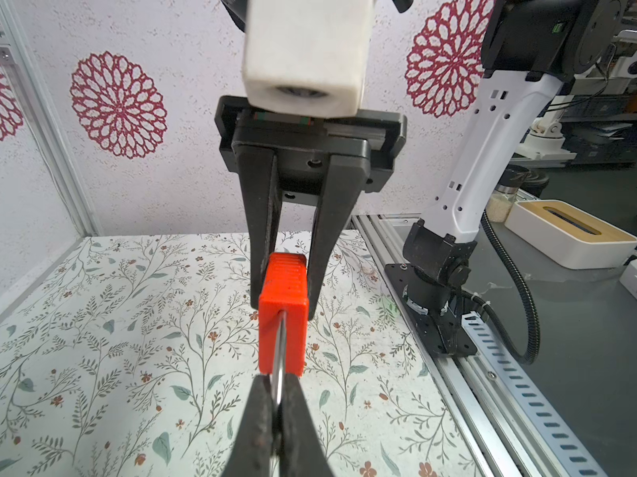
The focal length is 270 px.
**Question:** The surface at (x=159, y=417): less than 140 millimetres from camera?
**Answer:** No.

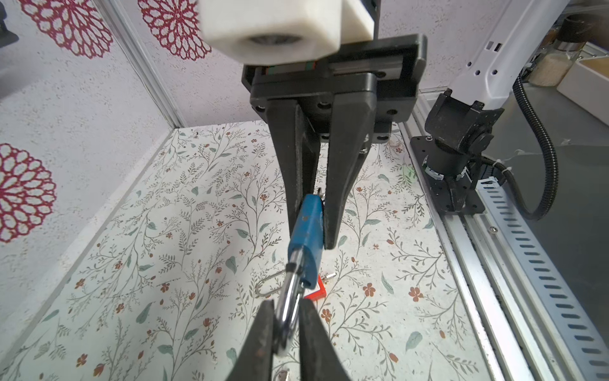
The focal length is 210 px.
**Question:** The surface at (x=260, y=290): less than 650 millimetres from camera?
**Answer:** Yes.

